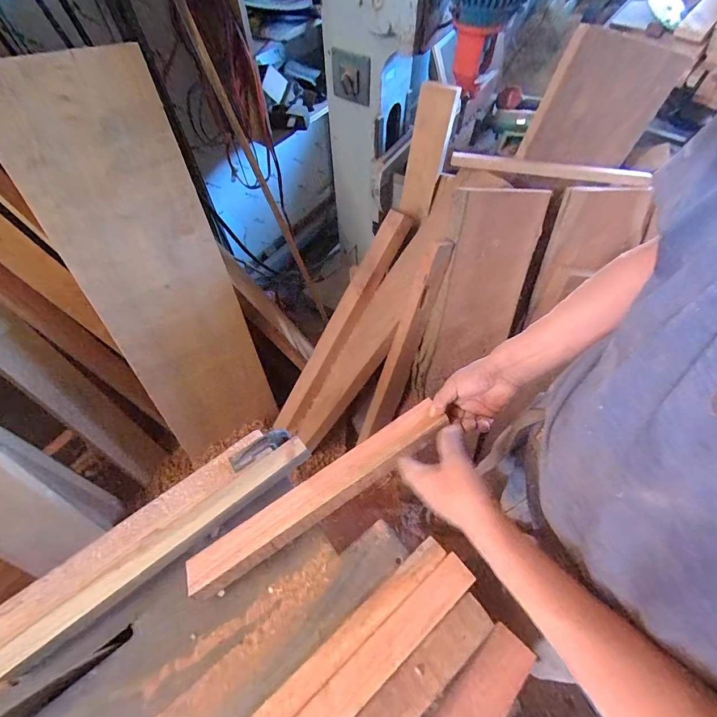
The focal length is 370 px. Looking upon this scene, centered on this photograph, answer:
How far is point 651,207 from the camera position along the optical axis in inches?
31.19

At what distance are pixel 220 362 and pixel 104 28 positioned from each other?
866mm

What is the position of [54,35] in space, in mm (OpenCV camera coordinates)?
(-622, -663, 702)

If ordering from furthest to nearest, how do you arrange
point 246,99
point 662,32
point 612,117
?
point 662,32, point 246,99, point 612,117

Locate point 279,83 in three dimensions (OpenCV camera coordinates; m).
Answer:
(-0.260, -0.908, 1.150)

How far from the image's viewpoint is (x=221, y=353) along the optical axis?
3.385ft

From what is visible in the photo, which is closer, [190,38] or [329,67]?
[190,38]

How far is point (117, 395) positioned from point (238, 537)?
2.543 ft

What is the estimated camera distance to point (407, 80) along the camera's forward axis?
0.996m

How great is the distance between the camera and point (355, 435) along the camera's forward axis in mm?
1310

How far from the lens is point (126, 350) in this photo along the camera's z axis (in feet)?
2.795

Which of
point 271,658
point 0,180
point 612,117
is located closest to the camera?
point 271,658

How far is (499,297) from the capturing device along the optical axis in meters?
0.865

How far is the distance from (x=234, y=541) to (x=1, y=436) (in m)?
0.811

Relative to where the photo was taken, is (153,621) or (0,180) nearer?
(153,621)

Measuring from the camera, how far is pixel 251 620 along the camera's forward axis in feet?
1.715

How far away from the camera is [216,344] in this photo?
3.325 ft

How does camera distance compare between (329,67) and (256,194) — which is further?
(256,194)

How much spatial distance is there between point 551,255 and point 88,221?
3.317ft

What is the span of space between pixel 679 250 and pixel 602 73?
71.3 centimetres

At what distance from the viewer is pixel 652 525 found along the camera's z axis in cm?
25.6

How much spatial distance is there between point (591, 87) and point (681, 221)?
2.235 ft

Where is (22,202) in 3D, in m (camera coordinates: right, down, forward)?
(-0.643, -0.302, 0.674)
